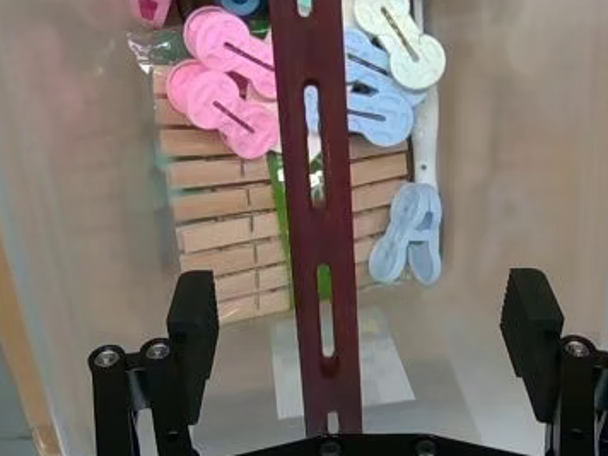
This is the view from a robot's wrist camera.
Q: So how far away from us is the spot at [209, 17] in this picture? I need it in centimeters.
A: 28.1 centimeters
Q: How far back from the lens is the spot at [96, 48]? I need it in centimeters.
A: 32.4 centimeters
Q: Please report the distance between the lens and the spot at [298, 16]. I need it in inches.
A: 6.5 inches
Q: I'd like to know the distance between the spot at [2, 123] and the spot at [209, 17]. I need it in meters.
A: 0.115 meters
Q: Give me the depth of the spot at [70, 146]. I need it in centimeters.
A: 34.1 centimeters
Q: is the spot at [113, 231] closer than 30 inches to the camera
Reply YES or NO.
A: YES
